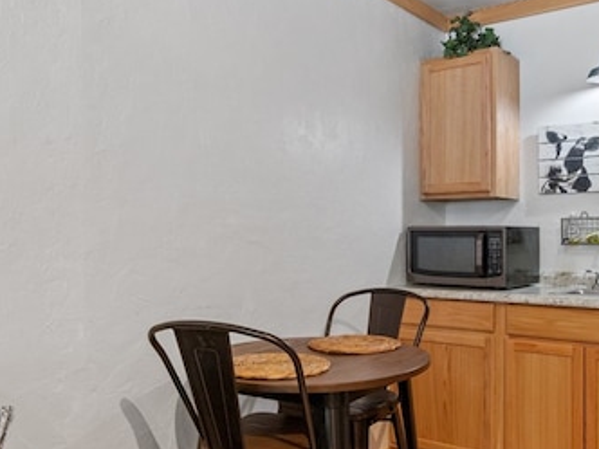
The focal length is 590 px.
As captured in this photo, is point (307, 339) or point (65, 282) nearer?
point (65, 282)

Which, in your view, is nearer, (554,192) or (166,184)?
(166,184)

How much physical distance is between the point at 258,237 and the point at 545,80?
1.94m

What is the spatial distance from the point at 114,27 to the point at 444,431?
7.51 ft

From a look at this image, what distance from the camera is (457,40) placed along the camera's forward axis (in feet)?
10.9

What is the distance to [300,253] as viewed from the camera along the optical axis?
2640 mm

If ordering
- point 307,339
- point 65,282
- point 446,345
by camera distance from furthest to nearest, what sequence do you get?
1. point 446,345
2. point 307,339
3. point 65,282

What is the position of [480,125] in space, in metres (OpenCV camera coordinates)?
(0.99, -0.54, 3.13)

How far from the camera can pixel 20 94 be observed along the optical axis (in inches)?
70.6

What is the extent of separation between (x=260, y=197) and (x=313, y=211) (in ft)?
1.07

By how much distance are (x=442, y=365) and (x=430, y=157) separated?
120 centimetres

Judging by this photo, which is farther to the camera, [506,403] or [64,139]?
[506,403]

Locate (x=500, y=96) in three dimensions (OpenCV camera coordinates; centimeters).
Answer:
(110, -70, 312)

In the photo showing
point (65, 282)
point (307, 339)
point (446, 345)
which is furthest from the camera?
point (446, 345)

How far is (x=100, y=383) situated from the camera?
6.36 feet

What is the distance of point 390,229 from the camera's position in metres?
3.19

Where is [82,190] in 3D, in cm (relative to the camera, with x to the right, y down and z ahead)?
(-65, -10, 192)

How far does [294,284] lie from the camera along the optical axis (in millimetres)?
2609

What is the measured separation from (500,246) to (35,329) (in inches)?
78.8

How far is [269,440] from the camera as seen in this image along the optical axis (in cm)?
178

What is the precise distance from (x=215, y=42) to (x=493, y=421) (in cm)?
207

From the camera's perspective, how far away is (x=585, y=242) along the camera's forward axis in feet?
9.84

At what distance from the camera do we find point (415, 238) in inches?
123
